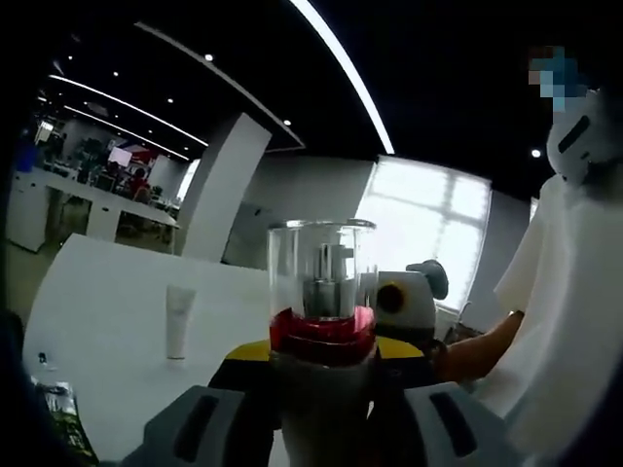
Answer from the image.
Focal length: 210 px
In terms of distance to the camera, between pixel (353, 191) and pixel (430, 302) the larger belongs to pixel (353, 191).
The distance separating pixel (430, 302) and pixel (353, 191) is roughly 283 centimetres.
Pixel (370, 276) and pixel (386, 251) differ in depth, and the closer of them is pixel (370, 276).
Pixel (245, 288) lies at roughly 97 centimetres from the camera.
